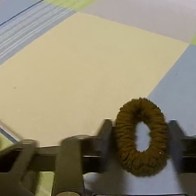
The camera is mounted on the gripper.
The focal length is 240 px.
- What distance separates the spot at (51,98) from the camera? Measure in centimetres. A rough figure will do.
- roughly 20cm
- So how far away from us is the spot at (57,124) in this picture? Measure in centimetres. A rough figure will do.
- roughly 19cm
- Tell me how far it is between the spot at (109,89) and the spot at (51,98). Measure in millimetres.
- roughly 49mm
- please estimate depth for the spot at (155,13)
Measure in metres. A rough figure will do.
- roughly 0.27m
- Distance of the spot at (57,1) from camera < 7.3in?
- no
